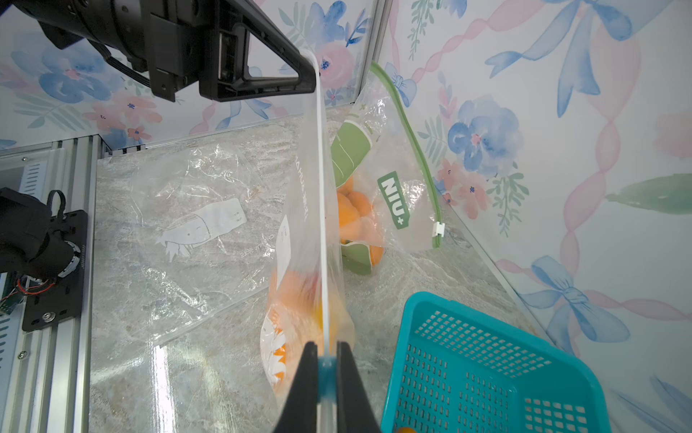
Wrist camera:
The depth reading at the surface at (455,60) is 49.0 cm.
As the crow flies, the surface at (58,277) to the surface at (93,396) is 19.1 cm.
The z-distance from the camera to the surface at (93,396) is 34.1 cm.
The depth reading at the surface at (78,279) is 40.7 cm.
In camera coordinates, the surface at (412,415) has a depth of 36.7 cm.
